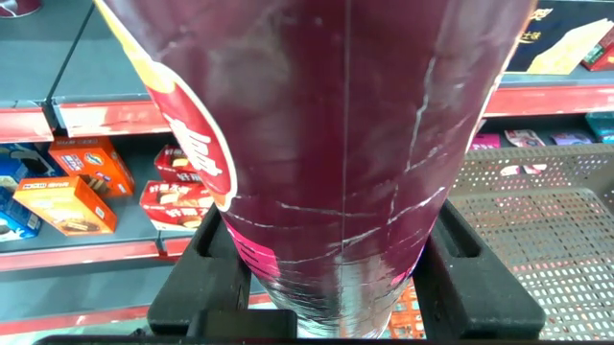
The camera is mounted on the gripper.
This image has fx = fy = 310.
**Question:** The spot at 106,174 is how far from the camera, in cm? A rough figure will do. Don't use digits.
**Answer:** sixty-eight centimetres

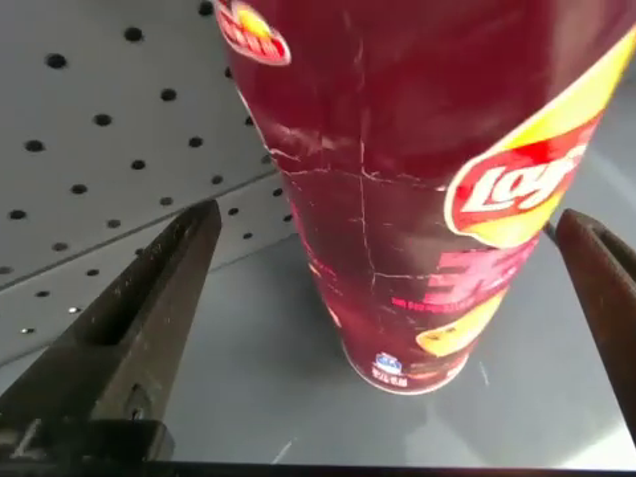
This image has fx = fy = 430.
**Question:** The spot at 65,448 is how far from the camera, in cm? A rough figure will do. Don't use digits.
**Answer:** six centimetres

